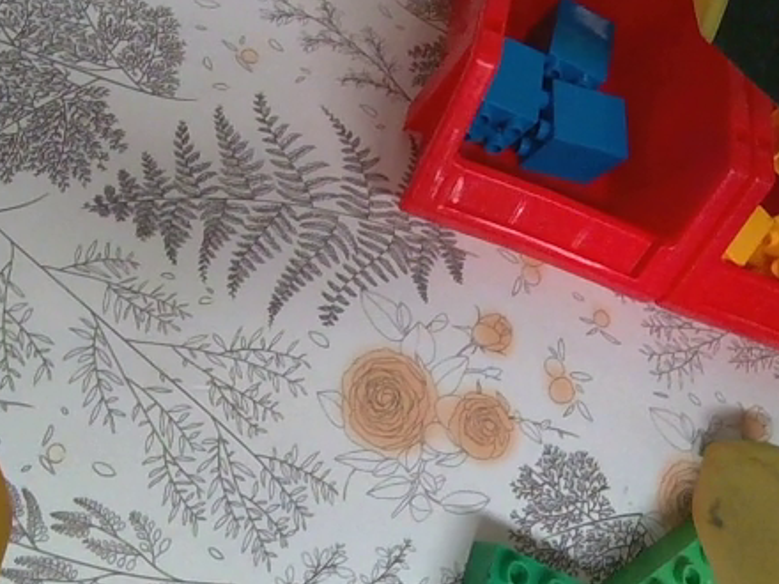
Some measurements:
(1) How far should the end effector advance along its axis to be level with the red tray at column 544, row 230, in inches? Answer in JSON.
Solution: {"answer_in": 7.2}
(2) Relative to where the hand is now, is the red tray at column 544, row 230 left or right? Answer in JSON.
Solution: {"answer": "right"}
